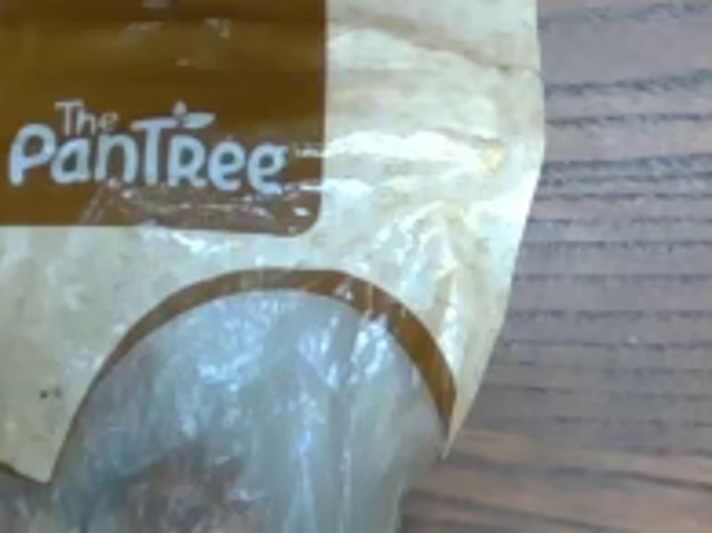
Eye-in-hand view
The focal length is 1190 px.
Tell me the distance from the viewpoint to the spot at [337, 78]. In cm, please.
Roughly 23.9 centimetres from the viewpoint.
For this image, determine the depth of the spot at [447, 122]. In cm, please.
About 23.9 centimetres from the camera.
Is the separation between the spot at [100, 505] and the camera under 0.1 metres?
no
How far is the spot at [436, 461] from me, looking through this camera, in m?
It's 0.243 metres away.
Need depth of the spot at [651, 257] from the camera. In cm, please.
Somewhere near 26.5 centimetres.
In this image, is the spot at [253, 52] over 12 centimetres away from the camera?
yes
